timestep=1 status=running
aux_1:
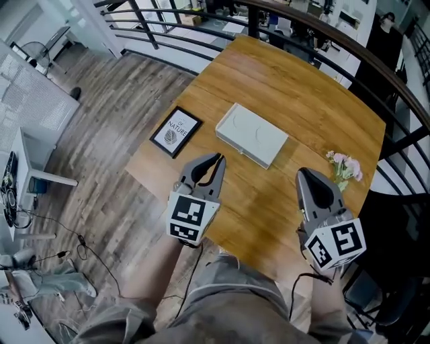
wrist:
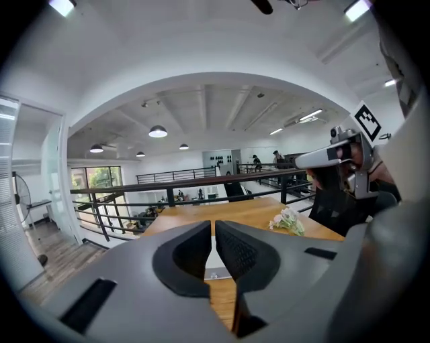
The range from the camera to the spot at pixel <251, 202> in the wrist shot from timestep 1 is 0.86m.
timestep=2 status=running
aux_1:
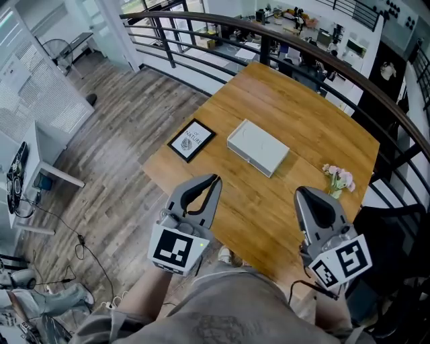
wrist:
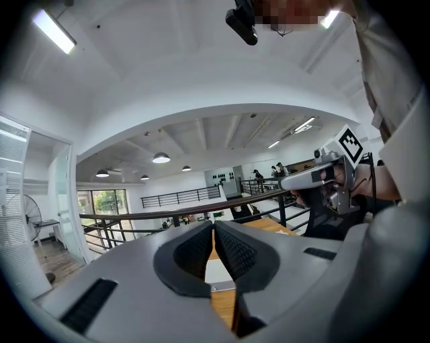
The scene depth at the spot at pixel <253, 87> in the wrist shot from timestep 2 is 1.20m.
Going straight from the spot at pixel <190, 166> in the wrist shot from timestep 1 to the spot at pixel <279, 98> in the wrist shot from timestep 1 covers 5.95m.
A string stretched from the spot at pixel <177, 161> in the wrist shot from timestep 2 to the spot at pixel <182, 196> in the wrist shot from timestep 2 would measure 2.58m.
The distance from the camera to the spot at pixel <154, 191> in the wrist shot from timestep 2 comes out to 6.97m.
